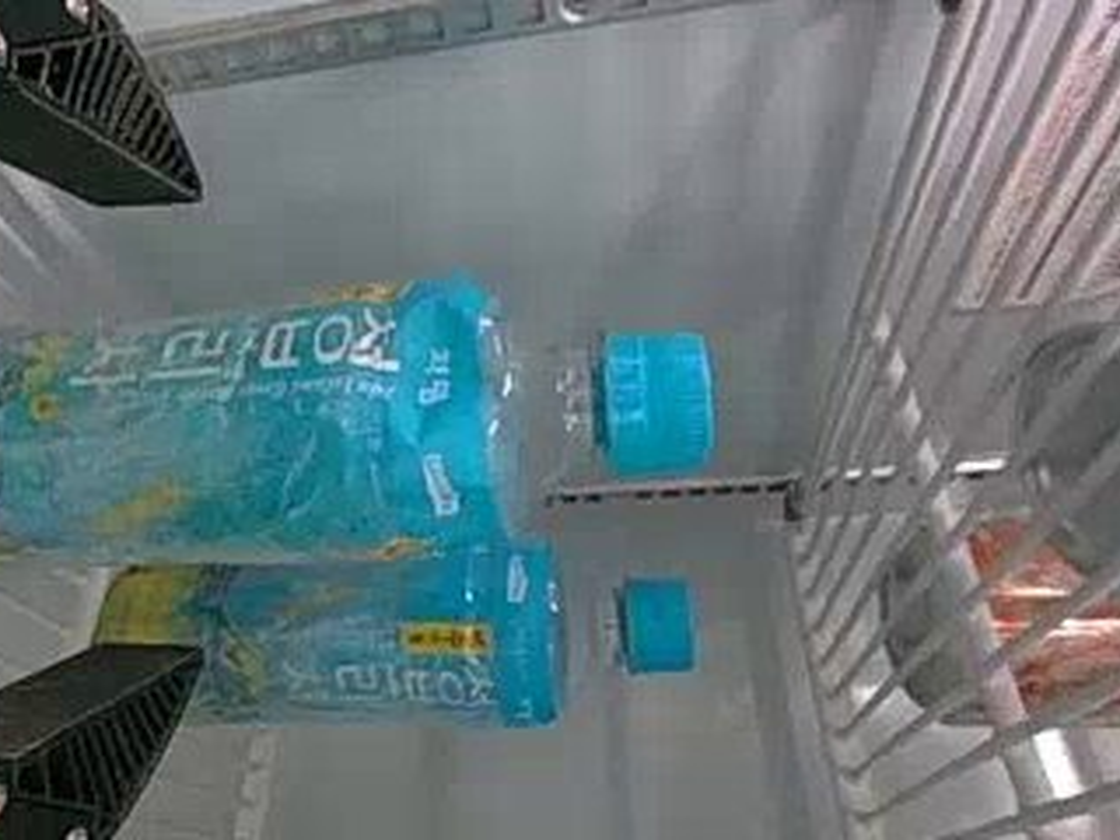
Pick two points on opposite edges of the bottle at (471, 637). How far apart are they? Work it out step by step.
True size ~ 20.1 cm
Edge pixels: (96, 637), (691, 637)
Size in pixels = 691 - 96 = 595 px
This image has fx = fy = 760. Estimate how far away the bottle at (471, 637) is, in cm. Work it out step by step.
Distance from the camera = focal length * true size / size in pixels = 760 * 20.1 / 595 = 25.7 cm
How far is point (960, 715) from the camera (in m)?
0.231
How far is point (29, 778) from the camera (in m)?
0.111
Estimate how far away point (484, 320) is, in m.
0.156
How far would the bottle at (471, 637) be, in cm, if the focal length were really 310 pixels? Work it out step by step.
Distance from the camera = focal length * true size / size in pixels = 310 * 20.1 / 595 = 10.5 cm
